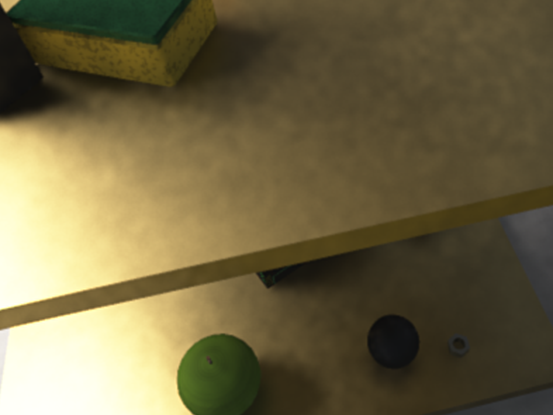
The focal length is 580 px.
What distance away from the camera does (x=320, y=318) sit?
1.731 feet

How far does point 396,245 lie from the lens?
0.559 meters

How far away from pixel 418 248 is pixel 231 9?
0.310 meters

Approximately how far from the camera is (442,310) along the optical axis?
515mm

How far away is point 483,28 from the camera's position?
0.990 ft

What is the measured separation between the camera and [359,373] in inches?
19.47

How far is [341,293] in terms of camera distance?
1.767 feet

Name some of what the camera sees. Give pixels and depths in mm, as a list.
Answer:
- sponge (117, 18): 290 mm

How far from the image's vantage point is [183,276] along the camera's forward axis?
0.810 ft

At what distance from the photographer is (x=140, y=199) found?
0.871 feet

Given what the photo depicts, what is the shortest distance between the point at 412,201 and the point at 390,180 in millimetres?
15

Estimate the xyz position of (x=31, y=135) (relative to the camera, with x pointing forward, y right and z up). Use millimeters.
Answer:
(299, -122, 36)

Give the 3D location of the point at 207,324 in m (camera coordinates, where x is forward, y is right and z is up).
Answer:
(0.541, -0.060, -0.104)
